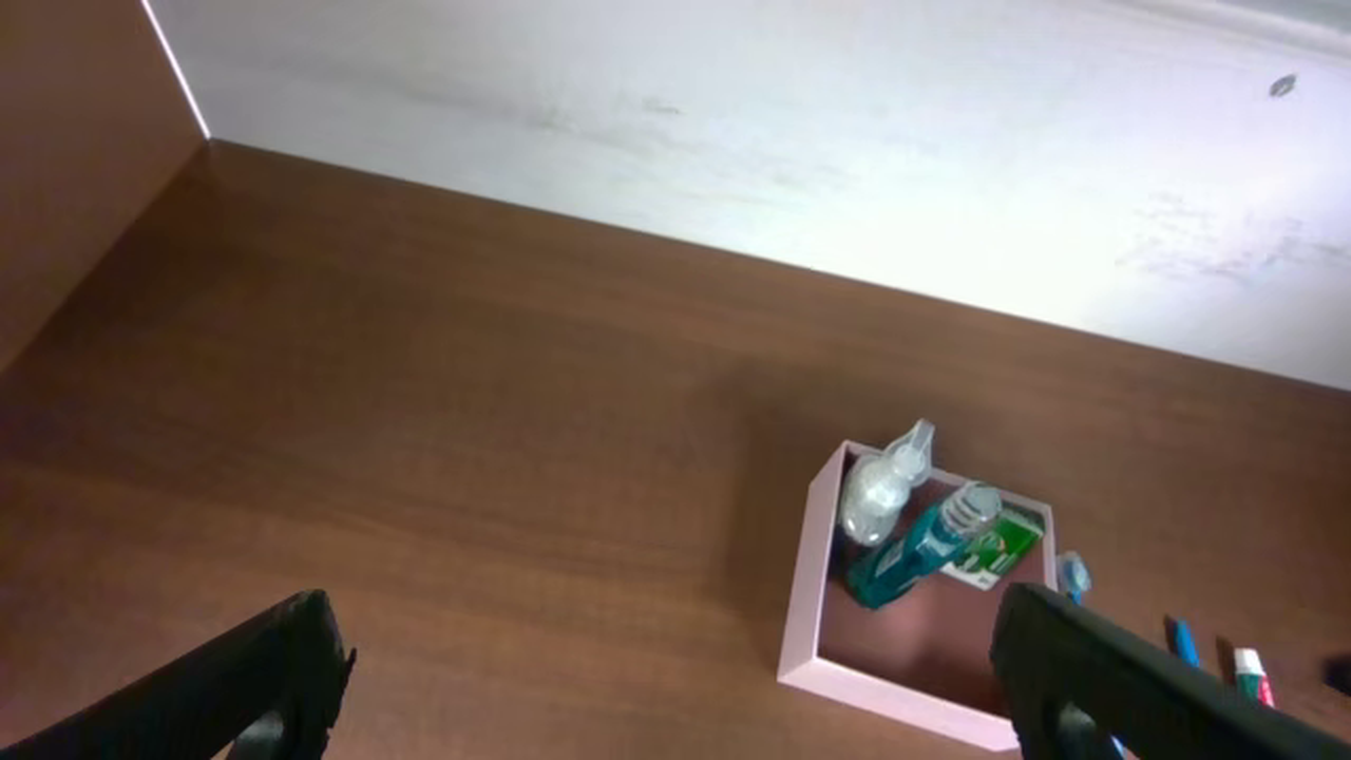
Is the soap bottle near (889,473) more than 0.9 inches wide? yes
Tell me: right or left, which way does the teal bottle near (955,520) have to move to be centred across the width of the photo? left
